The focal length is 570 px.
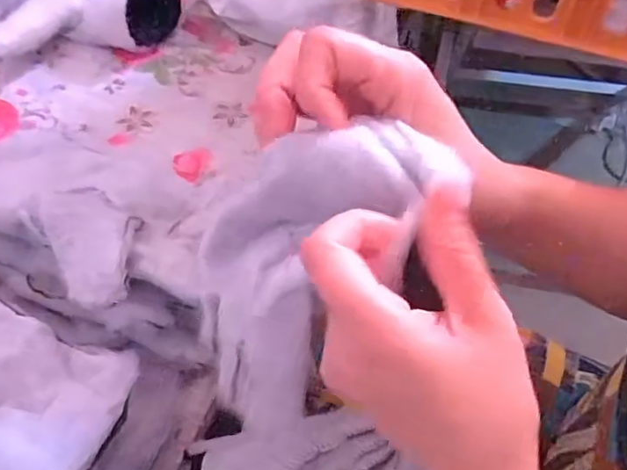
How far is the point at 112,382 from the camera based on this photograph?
0.35 metres

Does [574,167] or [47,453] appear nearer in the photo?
[47,453]

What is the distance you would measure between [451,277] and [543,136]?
108.9 centimetres

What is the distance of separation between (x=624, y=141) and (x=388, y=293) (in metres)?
1.15

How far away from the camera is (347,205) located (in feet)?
0.83

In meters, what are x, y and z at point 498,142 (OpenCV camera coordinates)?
(0.386, -0.190, 1.203)

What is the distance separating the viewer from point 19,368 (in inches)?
13.96

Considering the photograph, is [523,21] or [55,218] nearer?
[55,218]

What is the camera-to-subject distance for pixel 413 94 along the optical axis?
0.844 ft

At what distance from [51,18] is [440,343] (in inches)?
24.32

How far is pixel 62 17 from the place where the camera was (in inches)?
25.55

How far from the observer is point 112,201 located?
414 millimetres

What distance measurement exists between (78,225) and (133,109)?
0.908 ft

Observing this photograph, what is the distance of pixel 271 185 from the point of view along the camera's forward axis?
0.842ft

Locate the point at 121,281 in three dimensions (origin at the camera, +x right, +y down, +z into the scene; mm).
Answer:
(-122, 30, 362)

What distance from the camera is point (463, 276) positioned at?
0.21 m

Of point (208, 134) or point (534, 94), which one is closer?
point (208, 134)

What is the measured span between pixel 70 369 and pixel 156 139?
300 millimetres

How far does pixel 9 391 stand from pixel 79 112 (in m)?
0.36

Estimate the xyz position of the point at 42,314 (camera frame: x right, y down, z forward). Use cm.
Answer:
(-21.1, 6.2, 44.2)

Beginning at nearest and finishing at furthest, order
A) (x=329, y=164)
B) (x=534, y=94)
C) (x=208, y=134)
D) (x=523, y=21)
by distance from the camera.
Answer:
(x=329, y=164), (x=523, y=21), (x=208, y=134), (x=534, y=94)

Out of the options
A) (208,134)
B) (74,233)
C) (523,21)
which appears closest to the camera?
(74,233)

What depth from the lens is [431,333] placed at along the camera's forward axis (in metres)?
0.20
